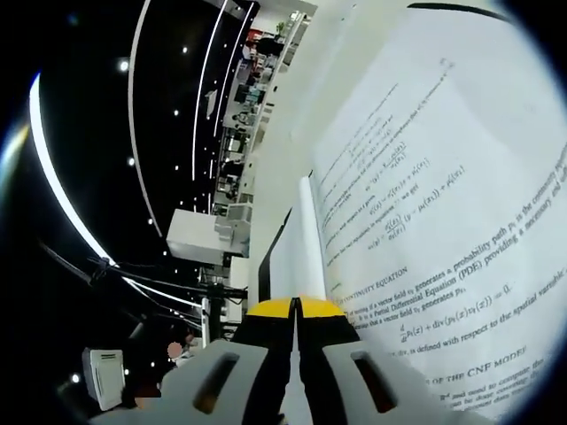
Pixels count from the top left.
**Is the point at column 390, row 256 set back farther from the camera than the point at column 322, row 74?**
no

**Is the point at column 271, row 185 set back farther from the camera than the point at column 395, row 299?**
yes

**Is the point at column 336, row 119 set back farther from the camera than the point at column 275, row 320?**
yes

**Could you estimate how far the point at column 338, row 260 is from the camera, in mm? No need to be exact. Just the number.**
104

